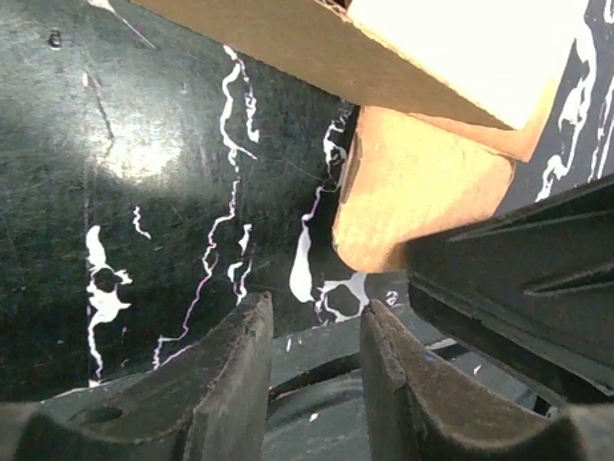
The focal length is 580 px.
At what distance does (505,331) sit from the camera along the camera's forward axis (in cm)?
14.7

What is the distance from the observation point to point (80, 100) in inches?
5.21

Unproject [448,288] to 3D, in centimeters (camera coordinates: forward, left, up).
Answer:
(15.6, -3.9, -1.6)

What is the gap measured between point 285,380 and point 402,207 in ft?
0.279

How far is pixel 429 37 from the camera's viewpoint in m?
0.106

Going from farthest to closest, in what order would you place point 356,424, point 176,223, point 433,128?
point 356,424, point 433,128, point 176,223

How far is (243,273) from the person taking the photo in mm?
174

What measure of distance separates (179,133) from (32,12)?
4.2cm

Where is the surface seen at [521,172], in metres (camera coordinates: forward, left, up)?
(0.249, -0.094, 0.025)

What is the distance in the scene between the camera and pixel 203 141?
0.504 feet

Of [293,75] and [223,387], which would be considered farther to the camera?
[293,75]

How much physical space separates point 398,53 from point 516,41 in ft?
0.106

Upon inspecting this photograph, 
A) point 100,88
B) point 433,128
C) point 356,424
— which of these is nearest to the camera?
point 100,88

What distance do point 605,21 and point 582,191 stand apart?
14.7cm

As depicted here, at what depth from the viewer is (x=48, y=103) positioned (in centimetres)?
12.8

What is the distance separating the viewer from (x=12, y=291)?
0.135 m

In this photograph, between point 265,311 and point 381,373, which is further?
point 265,311

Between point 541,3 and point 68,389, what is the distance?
14.6 centimetres

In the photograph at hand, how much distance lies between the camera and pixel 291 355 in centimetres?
21.3

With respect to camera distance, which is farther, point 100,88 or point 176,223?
point 176,223

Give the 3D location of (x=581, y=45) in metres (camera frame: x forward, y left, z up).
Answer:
(0.250, -0.121, 0.081)

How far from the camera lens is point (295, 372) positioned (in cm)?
21.9

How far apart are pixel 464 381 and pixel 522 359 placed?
0.081 metres
